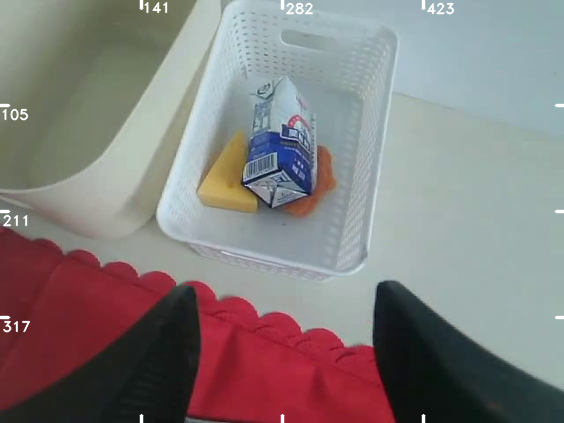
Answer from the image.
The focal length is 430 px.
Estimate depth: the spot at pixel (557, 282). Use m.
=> The depth is 0.378 m.
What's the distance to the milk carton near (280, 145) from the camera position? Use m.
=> The camera is 0.343 m from the milk carton near (280, 145).
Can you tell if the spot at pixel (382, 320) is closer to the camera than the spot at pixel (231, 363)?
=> yes
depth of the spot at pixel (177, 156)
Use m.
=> 0.319 m.
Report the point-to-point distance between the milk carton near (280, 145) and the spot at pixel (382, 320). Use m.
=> I get 0.236 m.
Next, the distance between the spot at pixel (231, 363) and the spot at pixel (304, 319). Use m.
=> I get 0.068 m.
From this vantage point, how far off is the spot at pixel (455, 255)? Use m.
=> Looks like 0.385 m.
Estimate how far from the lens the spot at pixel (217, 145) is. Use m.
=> It's 0.400 m away.
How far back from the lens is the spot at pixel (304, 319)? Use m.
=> Maybe 0.362 m.
